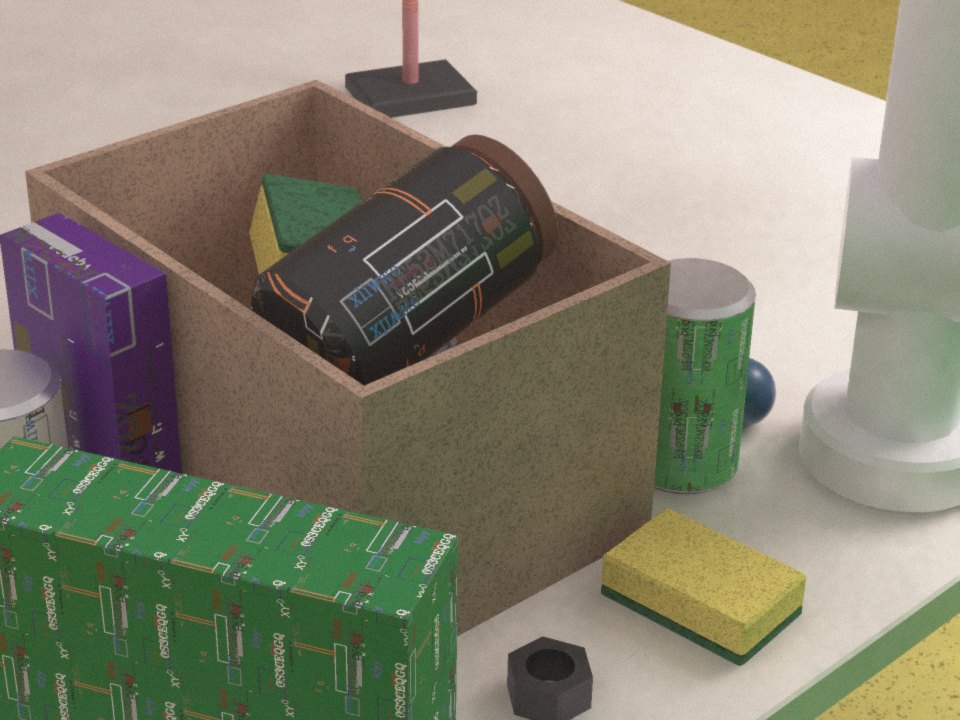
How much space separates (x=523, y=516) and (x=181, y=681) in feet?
0.77

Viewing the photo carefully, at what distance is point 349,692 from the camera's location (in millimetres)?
792

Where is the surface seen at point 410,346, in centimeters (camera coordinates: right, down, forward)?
(-3.4, -0.7, 93.9)

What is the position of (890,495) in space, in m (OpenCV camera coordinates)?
(0.230, 0.076, 1.086)

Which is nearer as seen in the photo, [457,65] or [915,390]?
[915,390]

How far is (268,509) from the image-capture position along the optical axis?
0.82 metres

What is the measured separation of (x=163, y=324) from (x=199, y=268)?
18.9cm

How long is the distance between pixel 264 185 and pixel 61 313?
0.16 meters

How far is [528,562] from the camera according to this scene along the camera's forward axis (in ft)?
3.32

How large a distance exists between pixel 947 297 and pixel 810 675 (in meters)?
0.22

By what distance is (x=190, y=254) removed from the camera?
116.0 centimetres

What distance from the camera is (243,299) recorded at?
120.3 centimetres

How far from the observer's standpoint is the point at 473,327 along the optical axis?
3.702 ft

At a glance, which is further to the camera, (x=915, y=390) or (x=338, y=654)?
(x=915, y=390)

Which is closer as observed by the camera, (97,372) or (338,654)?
(338,654)

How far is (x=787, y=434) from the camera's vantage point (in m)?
1.16

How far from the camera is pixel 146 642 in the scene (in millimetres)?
817
